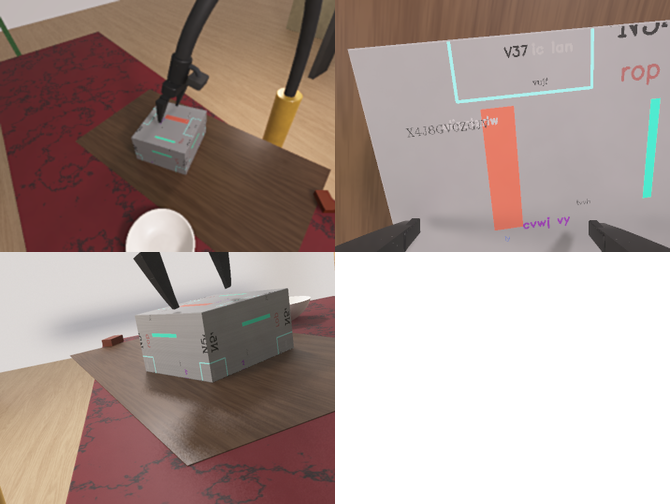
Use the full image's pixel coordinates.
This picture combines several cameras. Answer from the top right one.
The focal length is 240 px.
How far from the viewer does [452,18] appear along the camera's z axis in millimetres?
208

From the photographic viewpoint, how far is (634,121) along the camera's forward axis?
0.140m

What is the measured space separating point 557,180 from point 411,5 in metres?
0.176

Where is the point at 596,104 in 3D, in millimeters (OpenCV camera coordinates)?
(51, -11, 135)

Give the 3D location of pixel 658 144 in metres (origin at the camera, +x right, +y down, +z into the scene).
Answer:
(0.092, 0.011, 0.145)

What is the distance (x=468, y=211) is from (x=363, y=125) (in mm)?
138

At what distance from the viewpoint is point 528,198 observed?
0.143 meters

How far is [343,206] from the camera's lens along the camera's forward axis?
0.230 meters

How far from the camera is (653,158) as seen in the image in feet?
0.480

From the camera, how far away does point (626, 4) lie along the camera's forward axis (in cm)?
22.1

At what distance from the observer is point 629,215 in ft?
0.502

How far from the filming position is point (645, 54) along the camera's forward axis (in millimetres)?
132

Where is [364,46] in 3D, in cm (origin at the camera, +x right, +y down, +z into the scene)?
(-11.3, -6.4, 20.4)

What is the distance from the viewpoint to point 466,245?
0.145 meters
